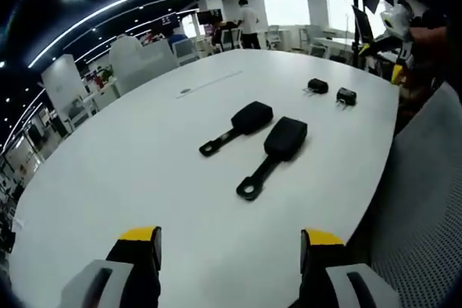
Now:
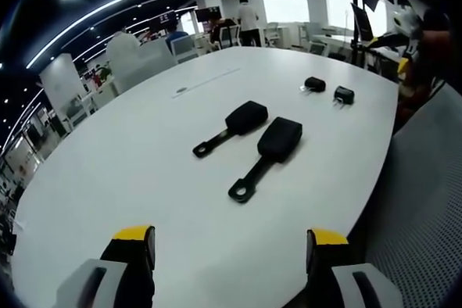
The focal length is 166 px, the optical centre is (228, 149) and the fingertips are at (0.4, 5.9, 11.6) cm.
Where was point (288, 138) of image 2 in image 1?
[294, 137]
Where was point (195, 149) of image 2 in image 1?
[202, 148]
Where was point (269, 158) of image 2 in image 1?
[275, 157]
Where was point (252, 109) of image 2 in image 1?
[258, 109]
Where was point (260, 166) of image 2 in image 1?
[267, 165]
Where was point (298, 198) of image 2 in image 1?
[303, 196]
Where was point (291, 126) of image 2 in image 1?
[296, 125]
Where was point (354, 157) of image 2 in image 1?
[357, 157]
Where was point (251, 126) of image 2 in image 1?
[257, 125]
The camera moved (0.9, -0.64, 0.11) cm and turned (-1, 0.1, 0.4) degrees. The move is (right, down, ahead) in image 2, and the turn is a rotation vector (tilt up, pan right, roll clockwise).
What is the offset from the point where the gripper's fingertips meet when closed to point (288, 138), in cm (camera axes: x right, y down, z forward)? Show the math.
Match in image 1: (294, 137)
Lens distortion: small
With the camera's turn undone = (294, 137) rotated by (1, -0.1, -0.4) degrees = (294, 134)
Disparity in x = 294 − 288 = 6 px, too small to triangulate
Depth ≈ 23.5 cm
Right of the camera ≈ 8.9 cm
Down from the camera ≈ -1.7 cm
From the fingertips = (right, down, depth) − fingertips = (8.9, -1.7, 23.5) − (0.4, 5.9, 11.6) = (8.5, -7.6, 11.9) cm
Between the fingers? no
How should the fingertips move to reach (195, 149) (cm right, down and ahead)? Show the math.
Match in image 1: (202, 148)
Lens distortion: small
With the camera's turn undone = (202, 148) rotated by (1, -0.1, -0.4) degrees = (202, 145)
Disparity in x = 202 − 195 = 7 px, too small to triangulate
Depth ≈ 29.0 cm
Right of the camera ≈ -5.9 cm
Down from the camera ≈ -0.1 cm
From the fingertips = (right, down, depth) − fingertips = (-5.9, -0.1, 29.0) − (0.4, 5.9, 11.6) = (-6.3, -6.0, 17.4) cm
Between the fingers? no
